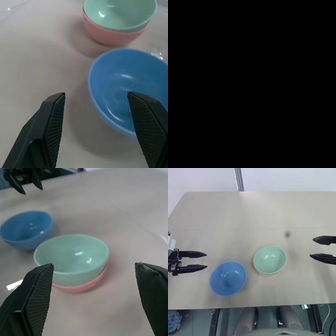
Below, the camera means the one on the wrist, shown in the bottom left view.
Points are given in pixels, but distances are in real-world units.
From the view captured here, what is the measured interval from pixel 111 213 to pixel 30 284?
43.6 centimetres

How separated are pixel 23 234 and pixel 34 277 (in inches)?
13.44

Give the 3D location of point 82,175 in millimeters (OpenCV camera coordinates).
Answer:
(-9, -410, 754)

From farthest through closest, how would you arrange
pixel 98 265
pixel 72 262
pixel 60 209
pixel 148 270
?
pixel 60 209
pixel 72 262
pixel 98 265
pixel 148 270

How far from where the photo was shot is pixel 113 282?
283 mm

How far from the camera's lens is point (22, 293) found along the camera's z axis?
63 millimetres

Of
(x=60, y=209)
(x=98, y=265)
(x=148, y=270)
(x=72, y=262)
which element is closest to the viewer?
(x=148, y=270)

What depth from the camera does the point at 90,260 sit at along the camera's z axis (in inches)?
12.28

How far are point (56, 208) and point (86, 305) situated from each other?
36.7cm

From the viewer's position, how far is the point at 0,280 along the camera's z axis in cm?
31.7

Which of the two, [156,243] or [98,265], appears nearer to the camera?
[98,265]

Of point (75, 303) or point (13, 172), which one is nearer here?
point (75, 303)

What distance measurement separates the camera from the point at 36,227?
1.304 feet

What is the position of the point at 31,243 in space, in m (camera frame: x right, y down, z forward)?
(-0.119, -0.018, 0.316)

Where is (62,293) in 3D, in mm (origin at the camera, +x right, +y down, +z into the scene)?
(-42, 81, 272)

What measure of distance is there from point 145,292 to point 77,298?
197 mm

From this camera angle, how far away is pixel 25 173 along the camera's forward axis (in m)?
0.36

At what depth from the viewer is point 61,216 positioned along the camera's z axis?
0.47 metres

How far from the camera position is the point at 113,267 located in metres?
0.31

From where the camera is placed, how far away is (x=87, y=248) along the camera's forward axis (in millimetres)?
319

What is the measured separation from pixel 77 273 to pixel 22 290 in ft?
0.52

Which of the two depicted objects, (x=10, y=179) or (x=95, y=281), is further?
(x=10, y=179)

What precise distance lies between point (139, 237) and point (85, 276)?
221 mm
